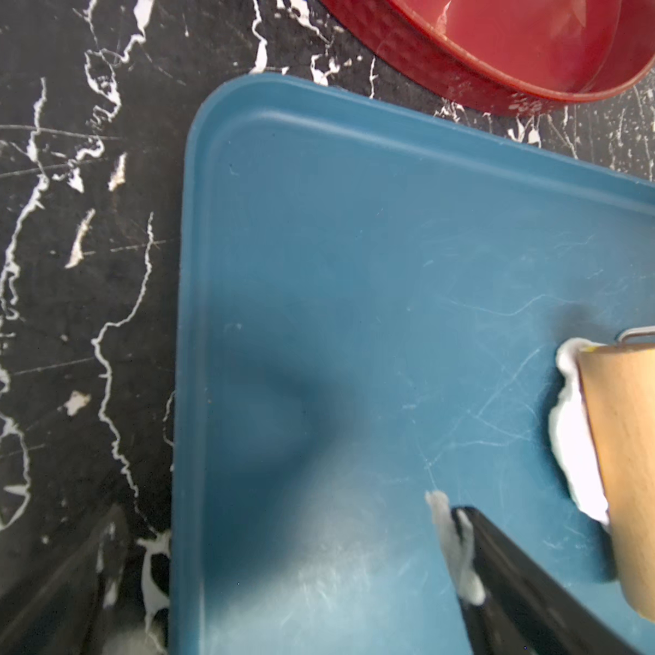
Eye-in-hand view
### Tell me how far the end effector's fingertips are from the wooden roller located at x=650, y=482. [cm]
I'd put it at 15.5 cm.

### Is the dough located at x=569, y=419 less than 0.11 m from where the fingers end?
No

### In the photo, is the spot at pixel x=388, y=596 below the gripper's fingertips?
Yes.

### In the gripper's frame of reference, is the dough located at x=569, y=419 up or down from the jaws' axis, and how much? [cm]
Move the gripper 2.4 cm down.

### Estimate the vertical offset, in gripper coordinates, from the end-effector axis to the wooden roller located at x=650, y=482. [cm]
Move 3.4 cm down.

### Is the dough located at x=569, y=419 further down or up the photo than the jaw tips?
In the photo, the dough located at x=569, y=419 appears further up.

